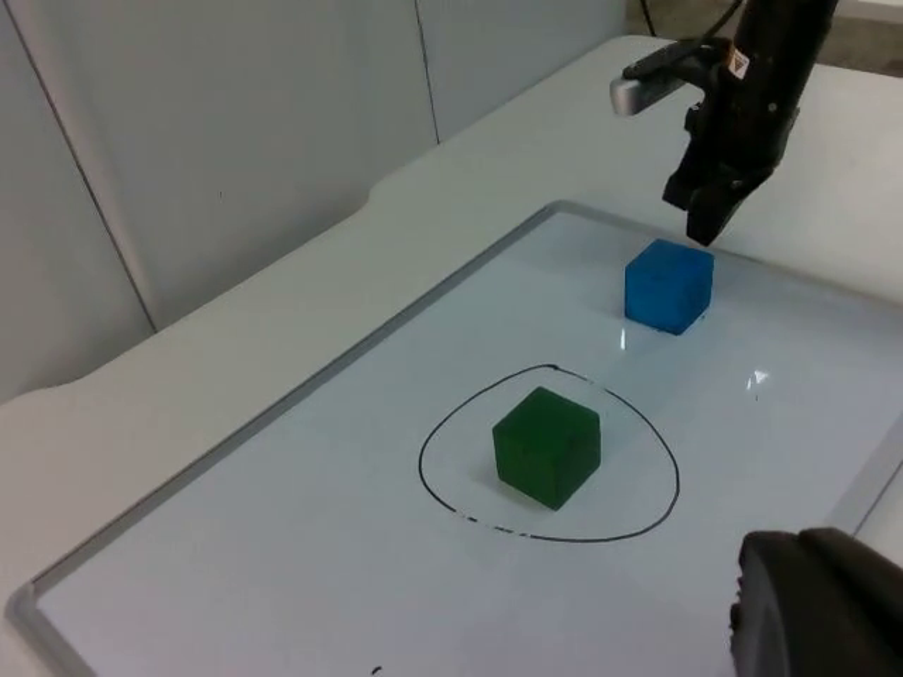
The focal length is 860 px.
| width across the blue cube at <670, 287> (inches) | 2.8 |
